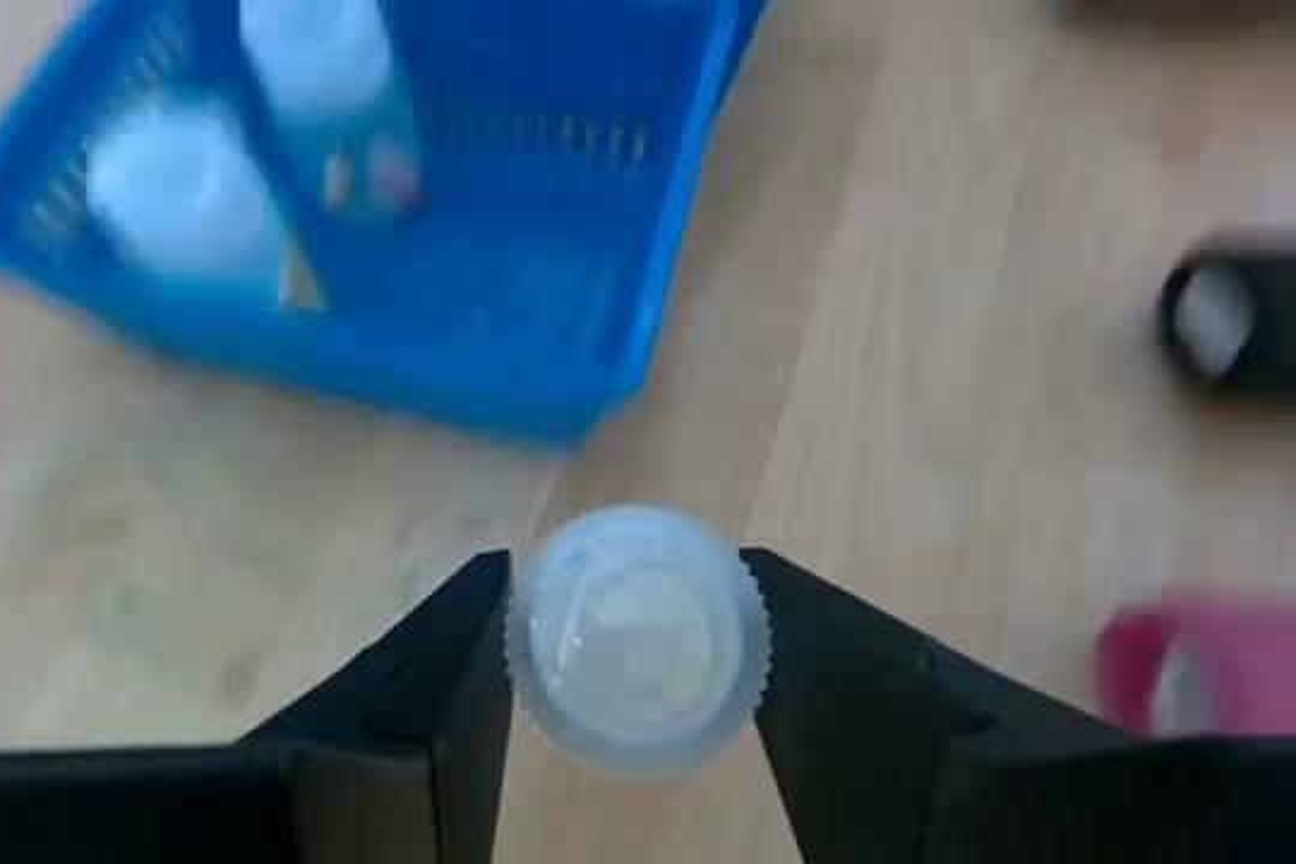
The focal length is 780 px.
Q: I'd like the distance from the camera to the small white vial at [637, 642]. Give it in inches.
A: The small white vial at [637, 642] sits about 3.3 inches away.
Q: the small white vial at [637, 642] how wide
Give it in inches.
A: Around 1.2 inches, I'd say.
